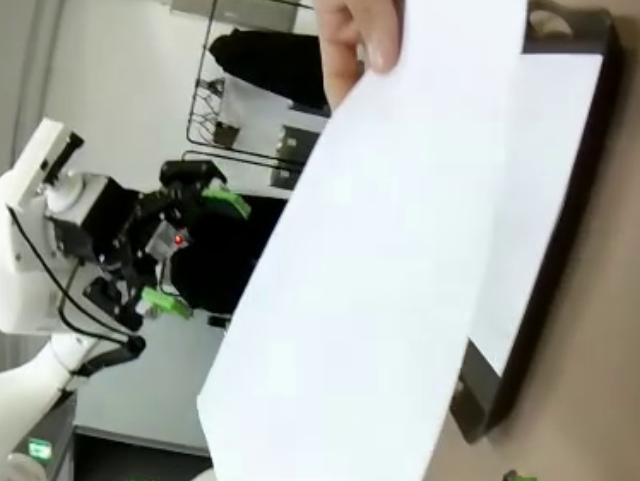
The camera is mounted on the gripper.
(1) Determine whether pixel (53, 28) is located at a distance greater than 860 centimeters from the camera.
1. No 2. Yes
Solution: 1.
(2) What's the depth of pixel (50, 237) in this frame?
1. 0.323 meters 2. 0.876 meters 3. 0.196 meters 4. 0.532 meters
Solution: 4.
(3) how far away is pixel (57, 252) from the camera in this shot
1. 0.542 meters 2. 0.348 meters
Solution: 1.
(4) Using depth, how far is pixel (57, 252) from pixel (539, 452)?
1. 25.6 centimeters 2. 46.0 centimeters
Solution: 2.
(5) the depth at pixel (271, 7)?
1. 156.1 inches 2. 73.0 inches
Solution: 1.
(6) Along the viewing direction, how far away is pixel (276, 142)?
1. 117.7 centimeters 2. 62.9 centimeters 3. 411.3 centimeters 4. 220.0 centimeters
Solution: 3.
